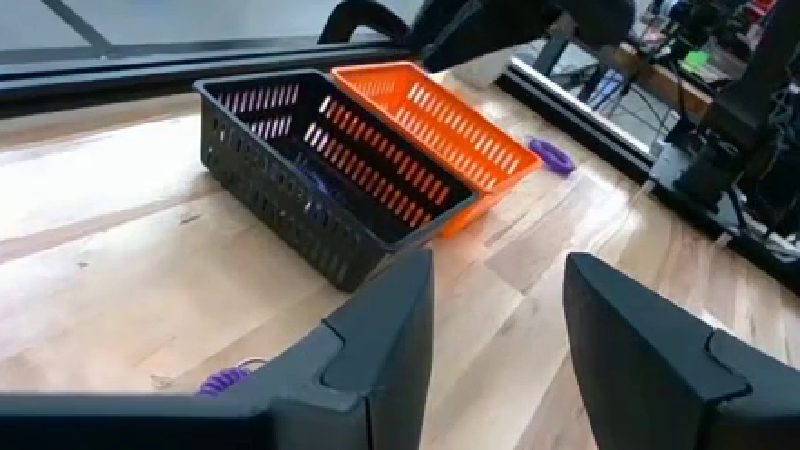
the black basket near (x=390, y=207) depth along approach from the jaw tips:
11.4 inches.
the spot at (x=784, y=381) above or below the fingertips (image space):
Below.
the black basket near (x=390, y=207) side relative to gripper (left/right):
Left.
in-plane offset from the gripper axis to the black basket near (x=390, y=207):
2.3 inches to the left; 4.1 inches down.
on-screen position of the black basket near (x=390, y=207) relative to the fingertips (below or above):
Above.
